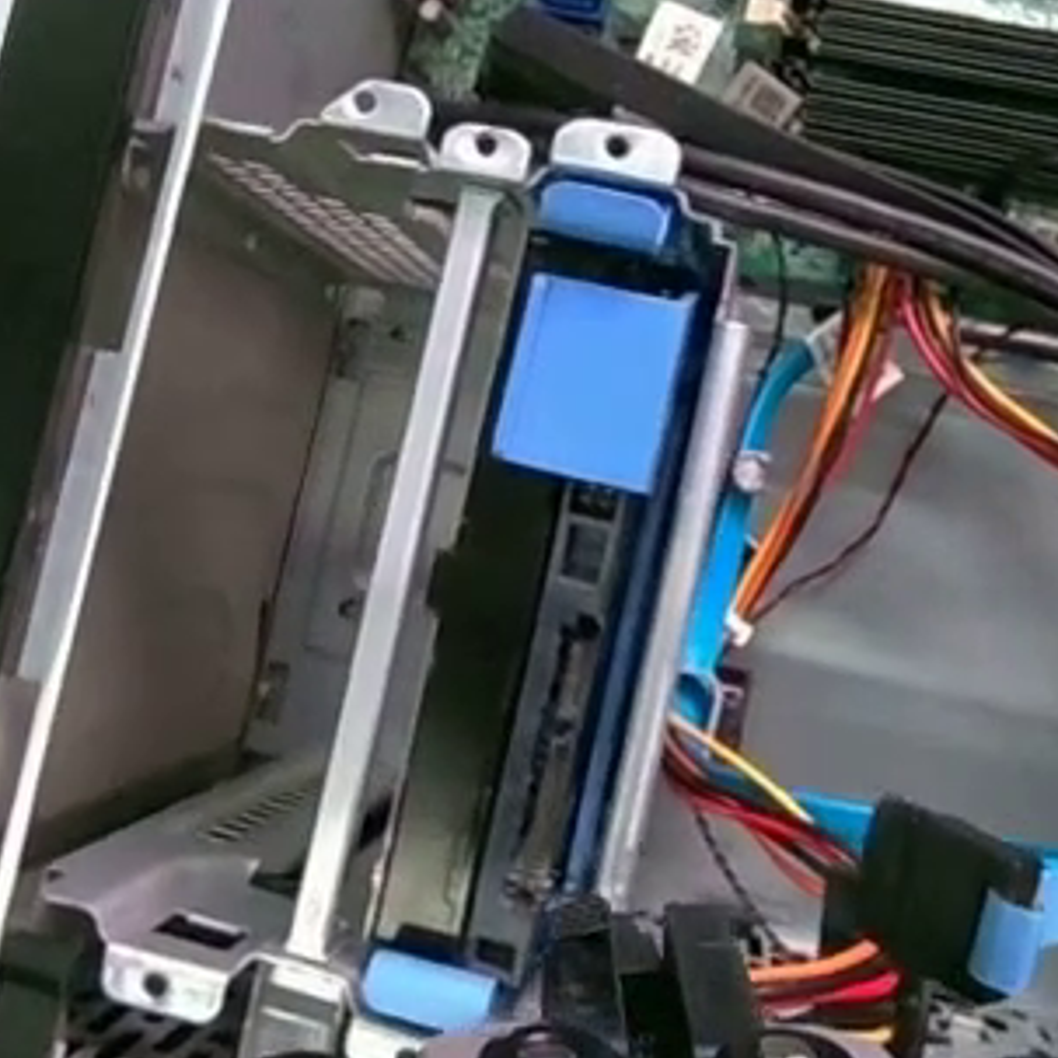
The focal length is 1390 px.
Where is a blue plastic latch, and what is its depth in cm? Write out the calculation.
Location: (598, 357)
Opposite edges: (571, 476), (611, 289)
Size in pixels = √((611 - 571)² + (476 - 289)²) = 191 px
Physical size ≈ 2.6 cm
Depth = focal length · physical size / size in pixels = 1390 · 2.6 / 191 = 18.9 cm
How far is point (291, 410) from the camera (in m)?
0.33
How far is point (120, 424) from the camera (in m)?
0.19
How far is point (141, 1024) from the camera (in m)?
0.19
